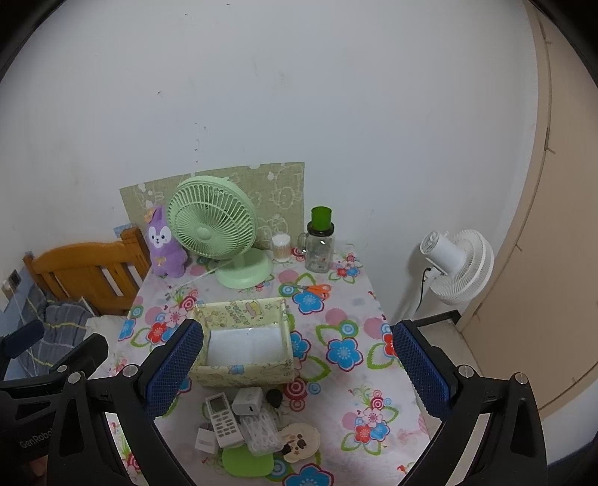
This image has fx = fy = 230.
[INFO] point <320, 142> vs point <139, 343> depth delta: 12 centimeters
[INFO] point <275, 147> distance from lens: 58 centimeters
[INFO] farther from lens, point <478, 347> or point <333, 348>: point <478, 347>
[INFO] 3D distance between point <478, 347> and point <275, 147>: 155 centimeters
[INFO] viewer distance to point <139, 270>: 71 centimeters
